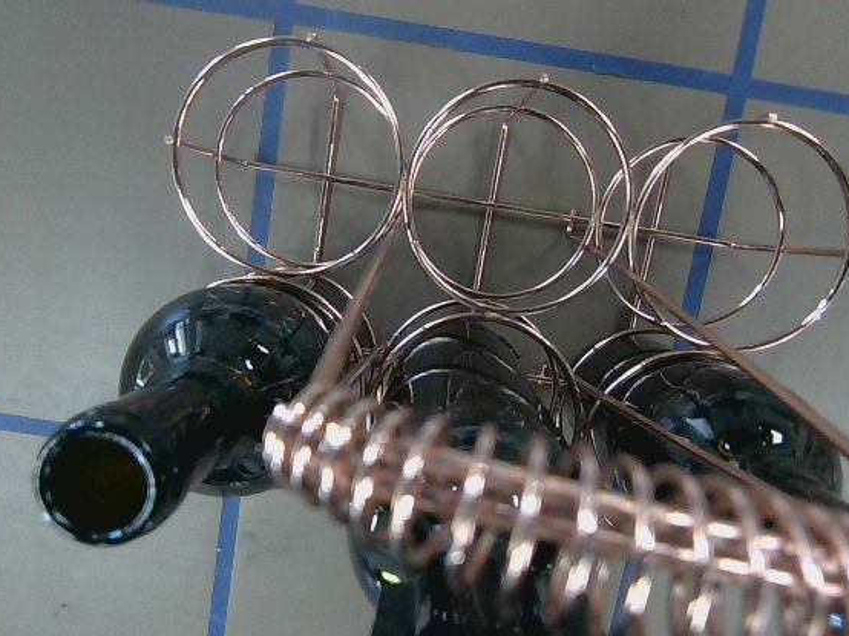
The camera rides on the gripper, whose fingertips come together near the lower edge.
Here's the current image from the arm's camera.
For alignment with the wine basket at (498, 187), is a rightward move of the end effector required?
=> yep
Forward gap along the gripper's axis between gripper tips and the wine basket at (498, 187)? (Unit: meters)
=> Estimated 0.23 m.
